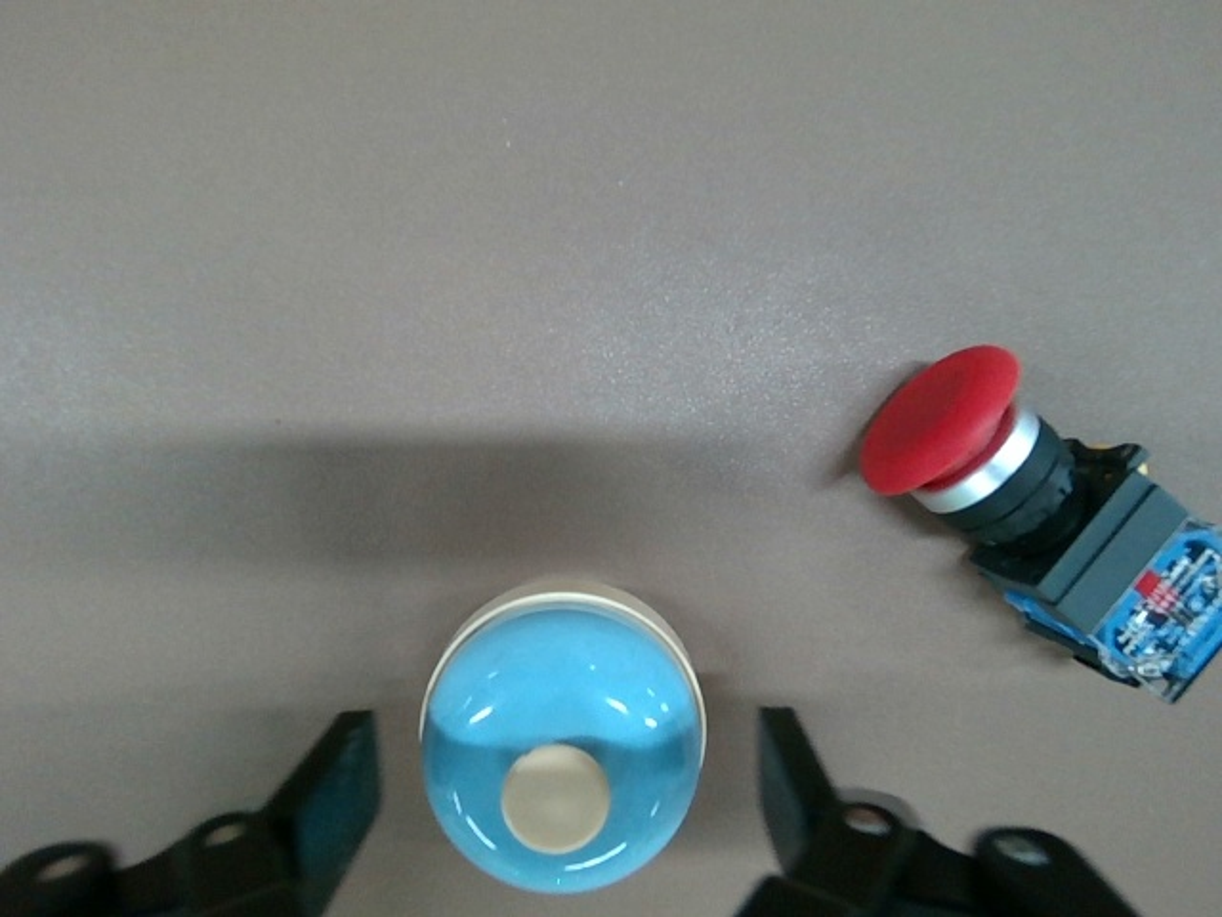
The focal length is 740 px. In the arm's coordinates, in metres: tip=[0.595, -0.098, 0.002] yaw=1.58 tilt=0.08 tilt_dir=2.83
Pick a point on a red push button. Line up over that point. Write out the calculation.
Red push button: pixel (1030, 499)
Going straight down, the gripper lands at: (566, 730)
Error right in the image: about 0.090 m
Error up in the image: about 0.052 m
Image right, in the arm's axes = (cos(yaw), sin(yaw)) = (cos(1.58), sin(1.58)) = (-0.009, 1.000)
Image up, in the arm's axes = (-sin(yaw), cos(yaw)) = (-1.000, -0.009)
Move = error right * image right + error up * image up = 0.090 * (-0.009, 1.000) + 0.052 * (-1.000, -0.009) = (-0.053, 0.090) m
Goal = tip + move = (0.595, -0.098) + (-0.053, 0.090) = (0.542, -0.008) m
Distance to move = sqrt((-0.053)^2 + 0.090^2) = 0.104 m
Lined up already (within 0.02 m)? 0.104 >= 0.02, so no
